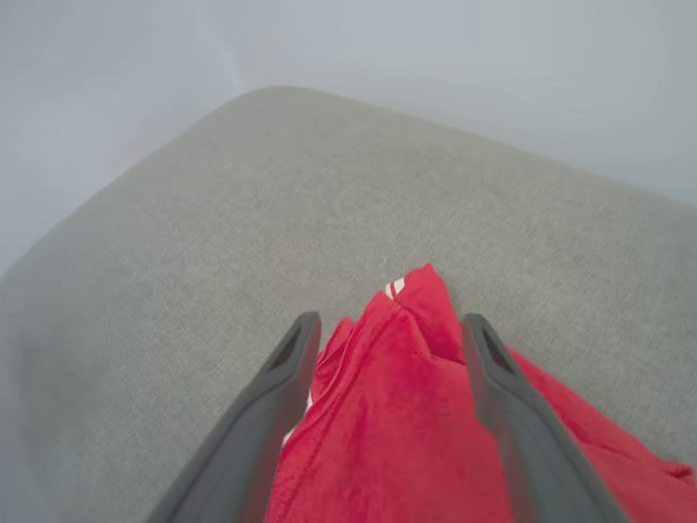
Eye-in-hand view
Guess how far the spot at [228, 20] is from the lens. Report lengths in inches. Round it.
30in.
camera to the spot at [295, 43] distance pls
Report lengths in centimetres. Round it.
67cm.
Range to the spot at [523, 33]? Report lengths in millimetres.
386mm.
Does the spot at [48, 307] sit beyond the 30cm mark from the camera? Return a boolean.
True
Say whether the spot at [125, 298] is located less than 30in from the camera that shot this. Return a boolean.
True
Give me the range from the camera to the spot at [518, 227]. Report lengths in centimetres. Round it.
28cm.
